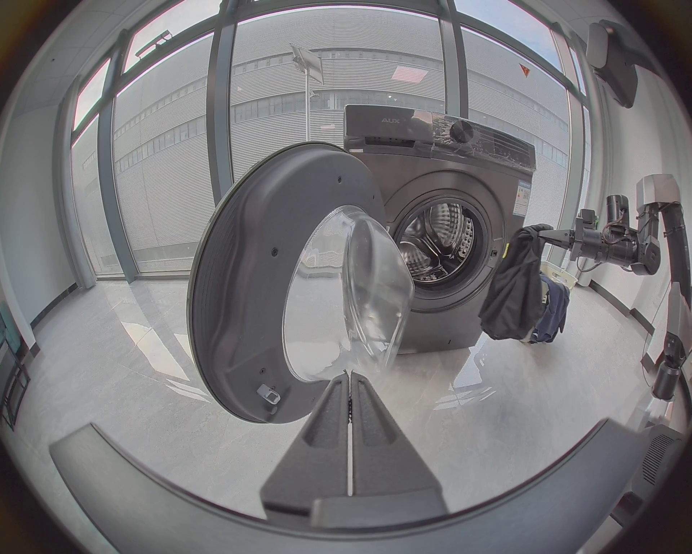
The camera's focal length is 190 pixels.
[request] Where along the depth axis is the spot at (477, 197), counting from the camera? Answer in mm. Roughly is fine.
[reply] 438
[request] Nearer to camera: the spot at (252, 185), or the spot at (374, 136)?
[reply] spot at (252, 185)
[request] From this vantage point, how far off is the spot at (304, 175)? Answer in mm. Roughly is fine.
[reply] 162
[request] So how far away from us is the spot at (272, 288) in this picture? Answer in mm. Roughly is fine.
[reply] 162
[request] For the spot at (225, 251) and the spot at (378, 139), whose distance to the camera is larger?
[reply] spot at (378, 139)
[request] Can you measure the spot at (252, 185) to the spot at (272, 288)? Answer in mm. Roughly is fine.
[reply] 90
